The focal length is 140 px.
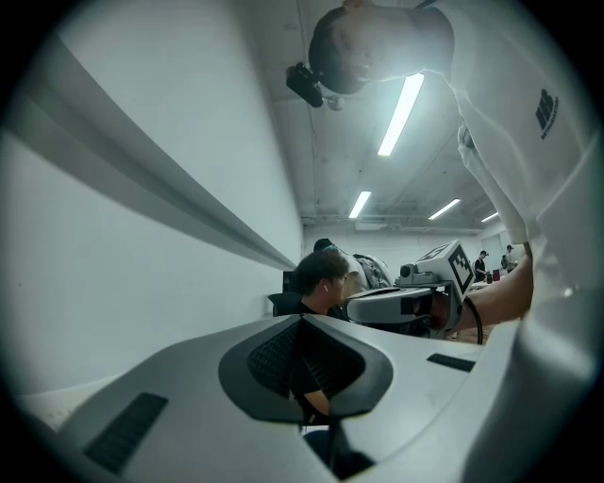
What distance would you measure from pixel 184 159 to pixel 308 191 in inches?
125.82

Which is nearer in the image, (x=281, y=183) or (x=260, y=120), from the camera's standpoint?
(x=260, y=120)

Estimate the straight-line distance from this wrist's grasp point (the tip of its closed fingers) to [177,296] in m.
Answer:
0.74

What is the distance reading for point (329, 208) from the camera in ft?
14.11

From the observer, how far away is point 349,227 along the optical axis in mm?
4954

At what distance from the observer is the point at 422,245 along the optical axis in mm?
4468

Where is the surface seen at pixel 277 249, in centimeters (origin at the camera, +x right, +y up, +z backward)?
(-29.9, -9.6, -166.4)

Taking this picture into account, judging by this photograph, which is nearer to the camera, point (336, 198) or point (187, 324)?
point (187, 324)

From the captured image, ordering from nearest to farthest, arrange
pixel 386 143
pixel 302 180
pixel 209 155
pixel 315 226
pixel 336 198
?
pixel 209 155, pixel 386 143, pixel 302 180, pixel 336 198, pixel 315 226

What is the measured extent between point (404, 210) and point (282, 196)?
445.7cm

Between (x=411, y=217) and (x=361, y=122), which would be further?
(x=411, y=217)

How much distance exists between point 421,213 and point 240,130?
20.010 ft

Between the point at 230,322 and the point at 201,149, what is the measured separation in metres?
1.09

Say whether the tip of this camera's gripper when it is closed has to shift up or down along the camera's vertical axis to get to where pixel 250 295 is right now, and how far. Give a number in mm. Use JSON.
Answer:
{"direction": "down", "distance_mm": 476}

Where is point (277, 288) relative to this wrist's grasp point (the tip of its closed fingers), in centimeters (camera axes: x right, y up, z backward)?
(-42.8, -72.6, -217.2)

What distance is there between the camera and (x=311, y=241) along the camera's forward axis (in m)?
4.91

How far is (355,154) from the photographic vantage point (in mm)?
2452

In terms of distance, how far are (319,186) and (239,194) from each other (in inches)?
111.44

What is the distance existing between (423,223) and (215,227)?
603.3 centimetres

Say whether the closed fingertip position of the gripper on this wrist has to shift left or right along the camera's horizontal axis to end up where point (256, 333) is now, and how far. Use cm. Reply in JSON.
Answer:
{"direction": "left", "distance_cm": 3.6}

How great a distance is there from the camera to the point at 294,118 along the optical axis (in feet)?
5.53

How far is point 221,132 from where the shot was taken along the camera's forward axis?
0.58 meters

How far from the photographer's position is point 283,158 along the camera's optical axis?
6.926 ft

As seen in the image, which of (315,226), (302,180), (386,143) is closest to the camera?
(386,143)

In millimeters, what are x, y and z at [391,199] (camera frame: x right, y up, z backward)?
(2622, 1253, -3773)

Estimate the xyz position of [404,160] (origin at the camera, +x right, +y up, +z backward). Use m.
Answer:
(2.158, 1.725, -2.427)

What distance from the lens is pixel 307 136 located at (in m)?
2.00
